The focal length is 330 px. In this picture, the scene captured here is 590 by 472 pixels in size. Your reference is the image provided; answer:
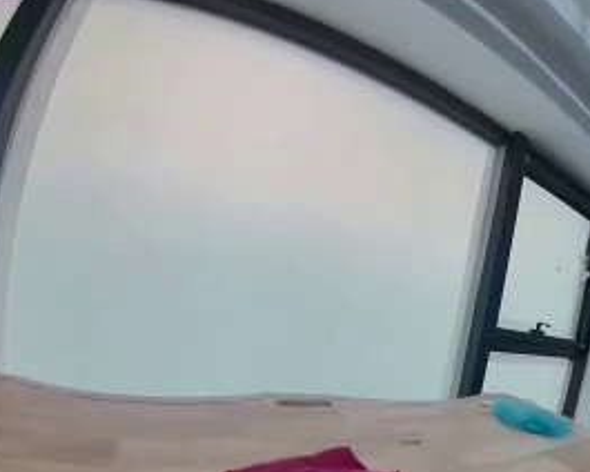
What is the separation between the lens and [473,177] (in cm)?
122.7

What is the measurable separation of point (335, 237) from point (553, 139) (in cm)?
95.9

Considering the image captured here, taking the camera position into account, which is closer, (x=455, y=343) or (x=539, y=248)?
(x=455, y=343)

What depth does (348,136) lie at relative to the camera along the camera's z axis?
1.11 metres

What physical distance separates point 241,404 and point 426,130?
3.499 feet

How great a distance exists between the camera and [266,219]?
1.03 meters

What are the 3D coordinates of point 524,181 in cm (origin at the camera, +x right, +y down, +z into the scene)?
(94.6, -29.6, 126.1)

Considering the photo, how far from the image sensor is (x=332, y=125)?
1097 mm

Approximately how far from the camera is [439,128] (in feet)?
3.93

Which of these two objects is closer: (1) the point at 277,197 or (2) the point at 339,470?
(2) the point at 339,470

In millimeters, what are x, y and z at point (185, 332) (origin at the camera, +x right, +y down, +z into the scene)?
(-304, 245, 942)

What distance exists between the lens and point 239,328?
977mm

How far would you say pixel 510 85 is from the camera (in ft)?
3.13

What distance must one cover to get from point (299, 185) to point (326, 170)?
0.321 feet

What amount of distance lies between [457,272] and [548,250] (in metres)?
0.58

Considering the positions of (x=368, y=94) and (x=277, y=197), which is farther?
(x=368, y=94)

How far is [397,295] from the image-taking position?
1.11 m

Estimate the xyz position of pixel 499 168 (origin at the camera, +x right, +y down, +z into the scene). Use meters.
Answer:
(0.784, -0.321, 1.219)

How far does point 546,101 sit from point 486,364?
1.00m

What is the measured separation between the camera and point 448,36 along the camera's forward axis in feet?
2.90

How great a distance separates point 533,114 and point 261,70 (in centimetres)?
91.3

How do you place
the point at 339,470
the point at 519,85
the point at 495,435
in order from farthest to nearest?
1. the point at 519,85
2. the point at 495,435
3. the point at 339,470

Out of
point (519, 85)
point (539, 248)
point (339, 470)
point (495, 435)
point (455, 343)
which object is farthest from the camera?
point (539, 248)
